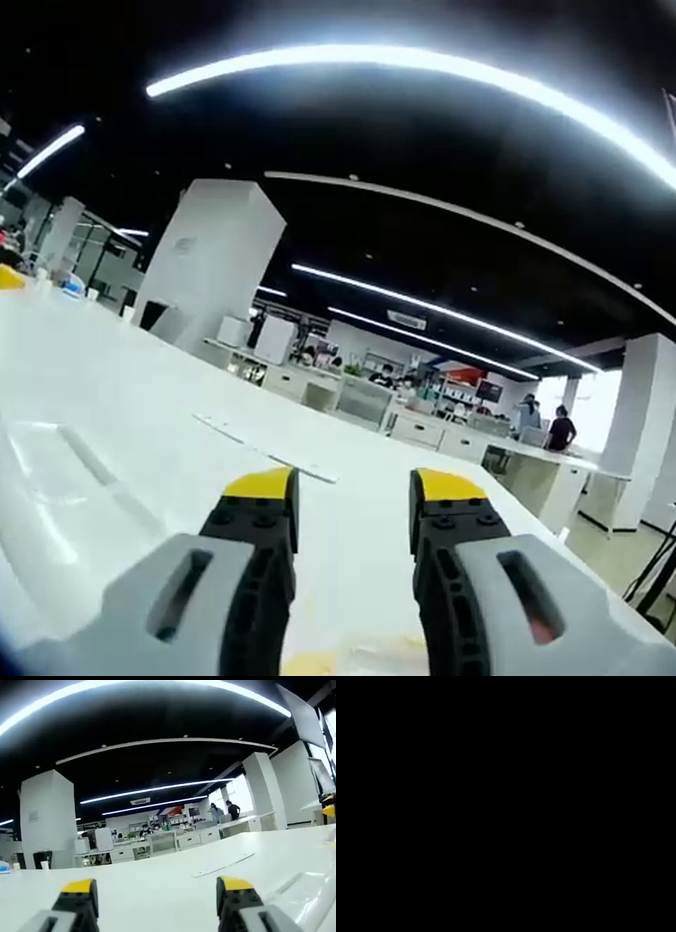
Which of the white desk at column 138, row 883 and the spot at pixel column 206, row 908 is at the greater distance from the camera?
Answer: white desk at column 138, row 883
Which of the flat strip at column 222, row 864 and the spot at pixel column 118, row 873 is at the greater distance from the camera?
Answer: spot at pixel column 118, row 873
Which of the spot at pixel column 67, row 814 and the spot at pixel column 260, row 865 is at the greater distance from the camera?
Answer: spot at pixel column 67, row 814
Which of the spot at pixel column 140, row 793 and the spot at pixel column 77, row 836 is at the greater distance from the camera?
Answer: spot at pixel column 140, row 793
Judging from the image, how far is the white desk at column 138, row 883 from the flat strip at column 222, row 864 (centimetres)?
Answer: 34.6
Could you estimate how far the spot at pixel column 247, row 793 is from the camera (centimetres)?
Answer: 510.8
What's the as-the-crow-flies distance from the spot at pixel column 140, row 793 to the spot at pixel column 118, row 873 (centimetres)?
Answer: 436.9
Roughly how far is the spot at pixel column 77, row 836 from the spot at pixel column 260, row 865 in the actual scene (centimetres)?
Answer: 359.1
